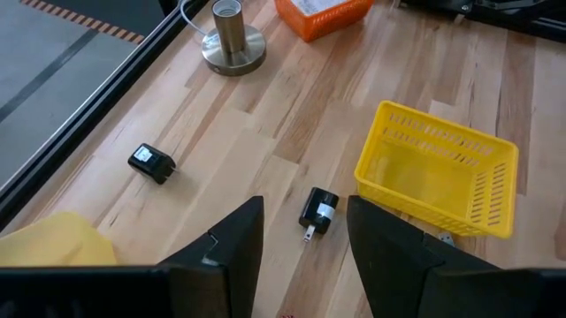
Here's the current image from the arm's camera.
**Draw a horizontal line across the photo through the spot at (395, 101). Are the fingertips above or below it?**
below

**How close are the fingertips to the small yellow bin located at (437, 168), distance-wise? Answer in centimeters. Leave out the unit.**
31.6

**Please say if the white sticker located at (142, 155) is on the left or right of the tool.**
left

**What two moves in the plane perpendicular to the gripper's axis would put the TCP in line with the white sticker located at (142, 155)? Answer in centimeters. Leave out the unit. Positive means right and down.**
[-17.8, 5.2]

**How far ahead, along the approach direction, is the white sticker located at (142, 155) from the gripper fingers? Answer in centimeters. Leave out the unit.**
22.0

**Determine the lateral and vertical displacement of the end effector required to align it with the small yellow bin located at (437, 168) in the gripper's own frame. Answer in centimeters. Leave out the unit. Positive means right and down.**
[18.4, 7.7]

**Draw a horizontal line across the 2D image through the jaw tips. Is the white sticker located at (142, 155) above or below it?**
above

